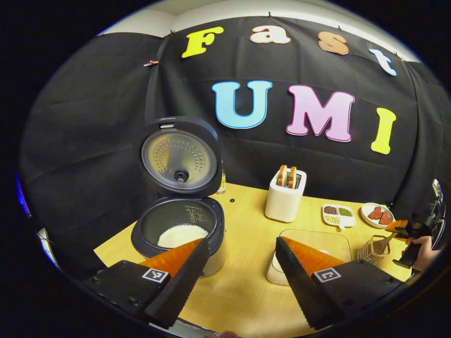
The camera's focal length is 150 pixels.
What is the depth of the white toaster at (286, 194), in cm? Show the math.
Physical size ≈ 12.1 cm
Edge pixels: (268, 189), (301, 198)
Apparent size = sqrt((301 - 268)^2 + (198 - 189)^2) = 34 px
Distance = focal length * physical size / apparent size = 150 * 12.1 / 34 = 53.4 cm
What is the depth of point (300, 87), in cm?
60.4
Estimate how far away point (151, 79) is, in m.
0.717
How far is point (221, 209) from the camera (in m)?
0.402
